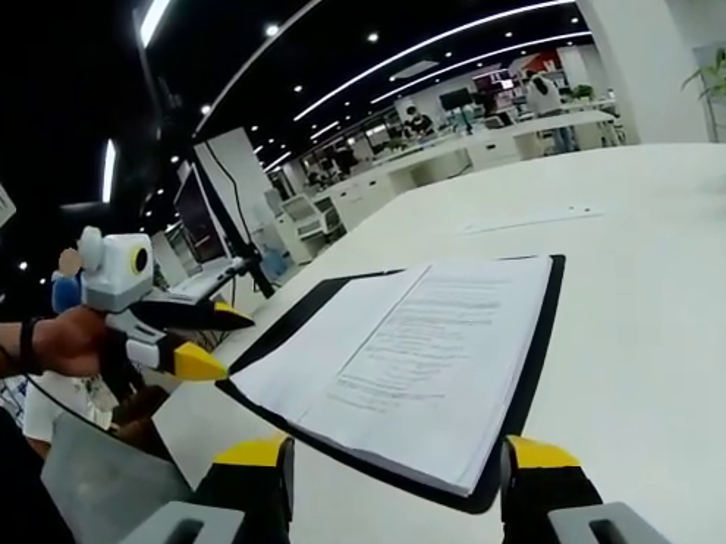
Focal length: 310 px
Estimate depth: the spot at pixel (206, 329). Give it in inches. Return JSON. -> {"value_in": 11.9}
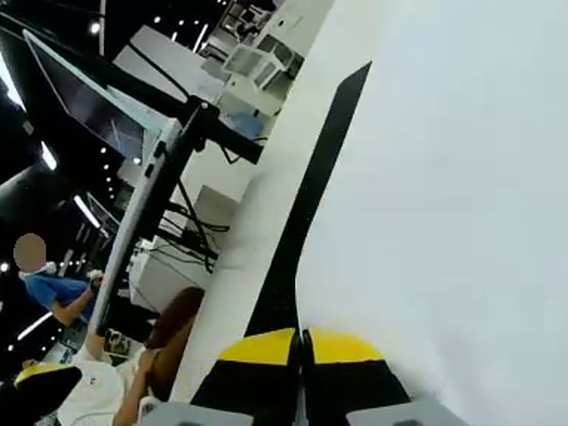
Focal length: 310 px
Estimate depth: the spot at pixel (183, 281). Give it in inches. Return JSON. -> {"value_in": 57.8}
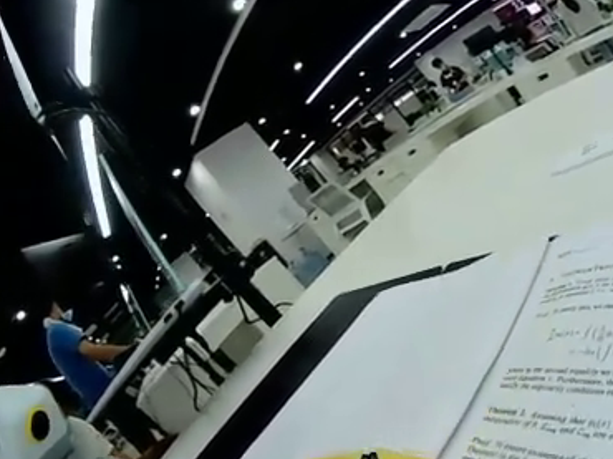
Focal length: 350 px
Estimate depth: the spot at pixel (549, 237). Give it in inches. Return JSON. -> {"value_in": 6.9}
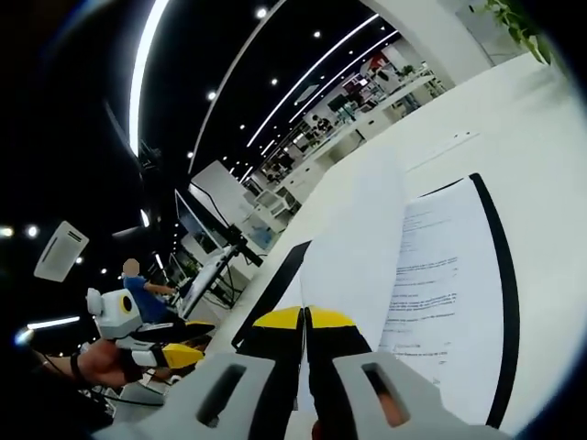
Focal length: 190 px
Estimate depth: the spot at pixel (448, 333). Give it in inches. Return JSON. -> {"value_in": 4.0}
